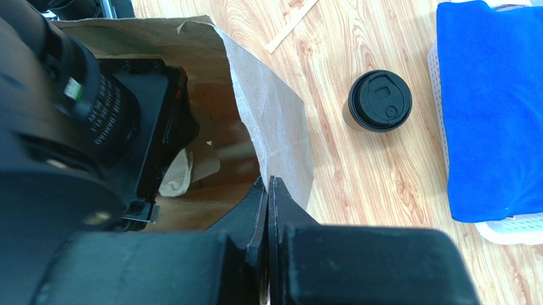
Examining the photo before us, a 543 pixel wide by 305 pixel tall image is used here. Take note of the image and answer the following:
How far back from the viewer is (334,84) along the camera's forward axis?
483 millimetres

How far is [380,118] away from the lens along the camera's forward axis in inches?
14.78

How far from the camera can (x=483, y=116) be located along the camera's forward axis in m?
0.359

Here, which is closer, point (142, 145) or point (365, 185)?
point (142, 145)

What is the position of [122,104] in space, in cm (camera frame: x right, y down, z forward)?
(-7.2, -2.3, 13.1)

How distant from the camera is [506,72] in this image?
1.164ft

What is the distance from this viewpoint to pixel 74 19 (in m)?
0.430

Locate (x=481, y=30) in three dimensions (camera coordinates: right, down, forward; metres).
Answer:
(0.280, -0.163, 0.366)

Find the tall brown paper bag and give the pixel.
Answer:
(274, 107)

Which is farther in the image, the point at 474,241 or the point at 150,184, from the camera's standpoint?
the point at 474,241

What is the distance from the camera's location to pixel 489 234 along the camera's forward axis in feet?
1.207

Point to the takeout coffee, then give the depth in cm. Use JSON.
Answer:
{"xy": [378, 102], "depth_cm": 37.7}

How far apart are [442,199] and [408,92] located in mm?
216

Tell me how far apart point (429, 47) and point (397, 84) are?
0.186 meters

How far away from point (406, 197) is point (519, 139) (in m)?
0.175

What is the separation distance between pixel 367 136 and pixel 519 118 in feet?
0.647

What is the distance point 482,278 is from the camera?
46.7 centimetres

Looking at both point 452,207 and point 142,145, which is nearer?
point 142,145

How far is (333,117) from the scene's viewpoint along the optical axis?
1.572 feet
